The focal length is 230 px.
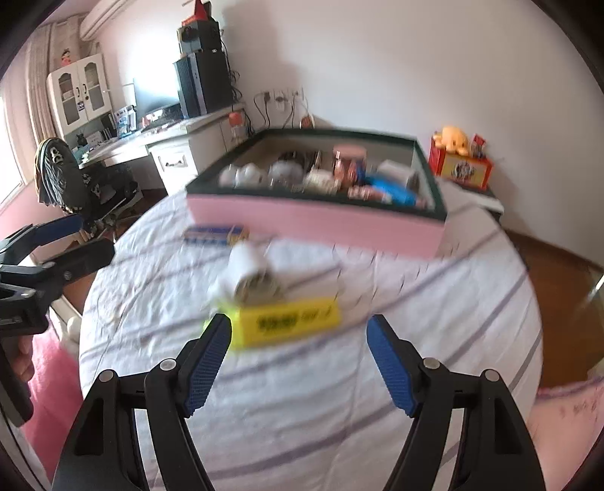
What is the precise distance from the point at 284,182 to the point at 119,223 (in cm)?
199.6

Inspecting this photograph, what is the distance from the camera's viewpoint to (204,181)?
26.8cm

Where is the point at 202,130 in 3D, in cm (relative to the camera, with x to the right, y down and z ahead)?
(-45.4, -61.2, 91.8)

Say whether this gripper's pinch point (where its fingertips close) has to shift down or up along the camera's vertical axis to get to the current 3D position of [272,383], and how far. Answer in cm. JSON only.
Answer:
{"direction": "down", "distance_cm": 4.8}

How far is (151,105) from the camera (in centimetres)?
112.0

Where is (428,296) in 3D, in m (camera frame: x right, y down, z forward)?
(0.113, 0.033, 0.177)

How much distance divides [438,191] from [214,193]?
9.16 inches

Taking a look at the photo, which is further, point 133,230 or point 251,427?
point 133,230

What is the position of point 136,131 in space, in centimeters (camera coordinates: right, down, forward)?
(-130.4, -103.1, 134.0)

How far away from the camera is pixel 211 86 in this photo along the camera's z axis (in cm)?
90.5

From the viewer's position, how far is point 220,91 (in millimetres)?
981

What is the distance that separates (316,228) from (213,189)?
0.387ft

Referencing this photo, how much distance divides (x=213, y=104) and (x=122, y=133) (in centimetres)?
124.7

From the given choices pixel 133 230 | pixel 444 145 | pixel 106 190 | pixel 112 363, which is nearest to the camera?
pixel 112 363

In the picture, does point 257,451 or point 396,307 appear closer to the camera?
point 257,451

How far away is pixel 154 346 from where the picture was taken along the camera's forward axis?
0.16 m

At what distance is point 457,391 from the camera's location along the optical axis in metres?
0.06

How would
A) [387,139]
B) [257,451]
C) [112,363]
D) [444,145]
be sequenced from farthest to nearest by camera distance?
[444,145]
[387,139]
[112,363]
[257,451]

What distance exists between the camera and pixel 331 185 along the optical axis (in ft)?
0.89

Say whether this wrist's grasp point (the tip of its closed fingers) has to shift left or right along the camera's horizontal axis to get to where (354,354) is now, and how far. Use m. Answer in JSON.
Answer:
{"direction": "right", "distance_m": 0.039}

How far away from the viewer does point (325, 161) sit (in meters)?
0.37

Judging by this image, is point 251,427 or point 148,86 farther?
point 148,86

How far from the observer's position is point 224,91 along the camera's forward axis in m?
1.00

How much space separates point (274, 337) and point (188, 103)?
1.26 meters

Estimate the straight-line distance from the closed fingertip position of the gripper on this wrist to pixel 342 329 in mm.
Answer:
53

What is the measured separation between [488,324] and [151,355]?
11.40 inches

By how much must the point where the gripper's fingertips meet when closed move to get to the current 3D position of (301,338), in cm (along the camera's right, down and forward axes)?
(0.2, 2.2, 3.7)
